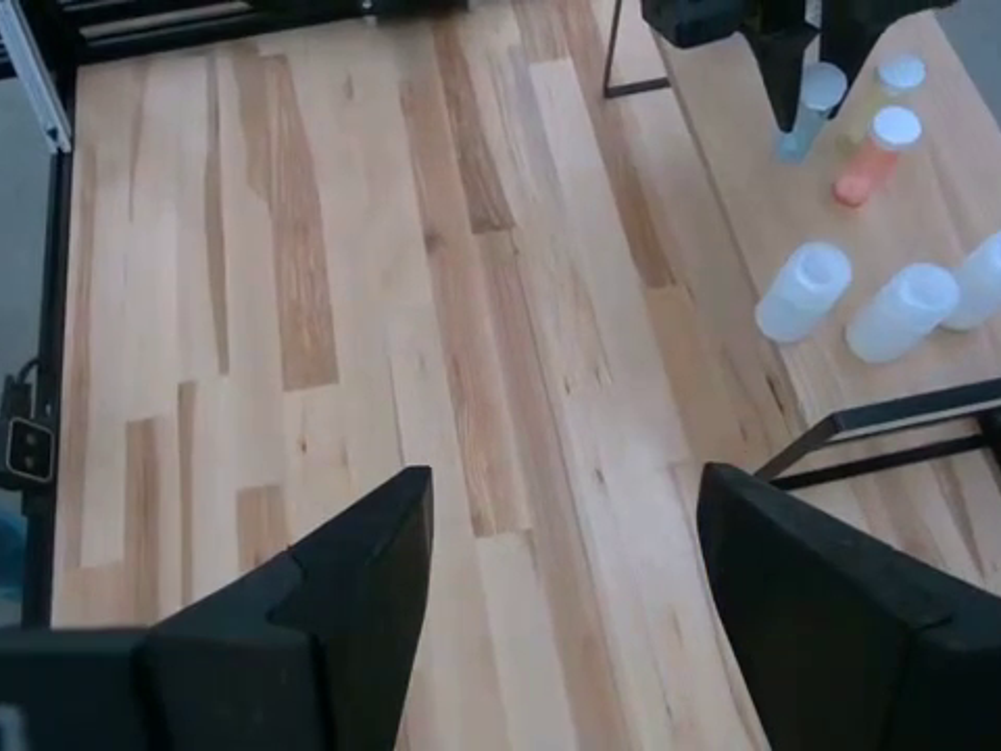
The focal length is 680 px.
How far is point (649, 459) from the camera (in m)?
0.529
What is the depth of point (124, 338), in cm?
58.3
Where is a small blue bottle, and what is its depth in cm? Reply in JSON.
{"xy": [822, 76], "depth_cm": 38.6}
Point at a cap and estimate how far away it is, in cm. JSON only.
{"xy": [901, 74], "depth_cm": 39.3}
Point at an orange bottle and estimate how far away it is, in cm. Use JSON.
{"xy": [897, 128], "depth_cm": 37.9}
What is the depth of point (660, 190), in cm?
61.9
